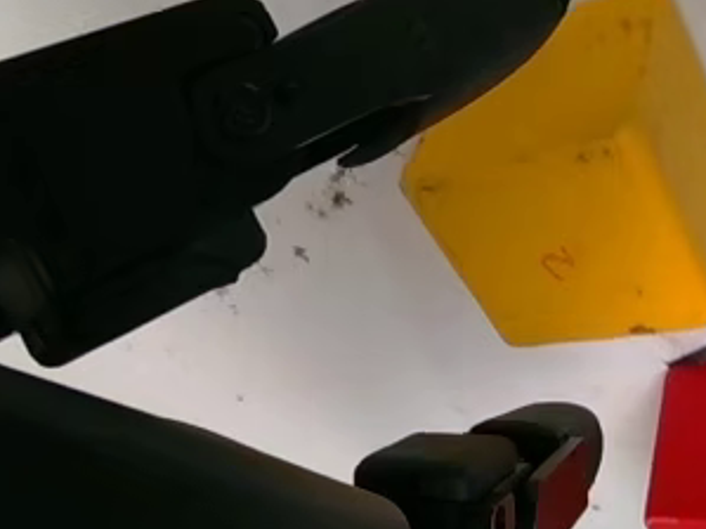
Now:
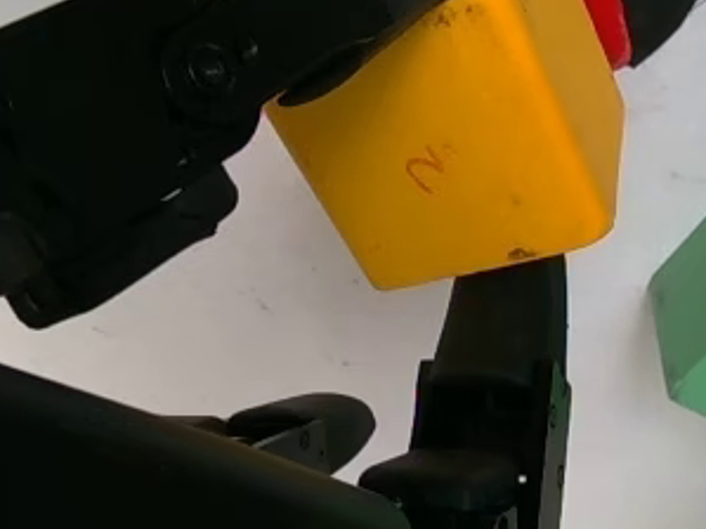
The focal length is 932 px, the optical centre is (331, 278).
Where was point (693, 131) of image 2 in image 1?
out of view
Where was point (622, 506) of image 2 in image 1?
out of view
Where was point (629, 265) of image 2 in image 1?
out of view
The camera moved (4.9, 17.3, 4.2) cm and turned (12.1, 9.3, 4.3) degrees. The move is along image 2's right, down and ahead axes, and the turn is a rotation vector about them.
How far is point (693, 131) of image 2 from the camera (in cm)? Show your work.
In image 1: out of view, so can't triangulate
Estimated depth: about 24.9 cm
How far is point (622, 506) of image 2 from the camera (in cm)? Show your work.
In image 1: out of view, so can't triangulate
Estimated depth: about 34.5 cm
